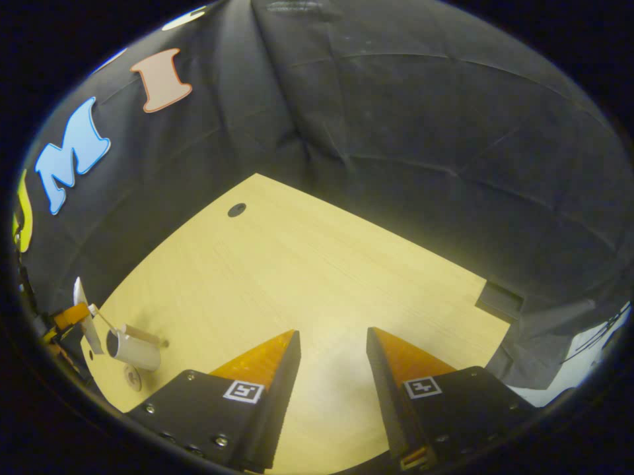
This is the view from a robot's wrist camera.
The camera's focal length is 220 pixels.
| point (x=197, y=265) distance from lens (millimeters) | 446 |
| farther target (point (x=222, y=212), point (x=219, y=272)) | point (x=222, y=212) |
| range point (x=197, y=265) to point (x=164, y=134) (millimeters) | 467 |
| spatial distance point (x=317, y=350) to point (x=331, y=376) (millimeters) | 47 |
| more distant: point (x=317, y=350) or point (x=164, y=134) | point (x=164, y=134) |
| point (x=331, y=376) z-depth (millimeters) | 229 |
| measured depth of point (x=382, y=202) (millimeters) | 644 |
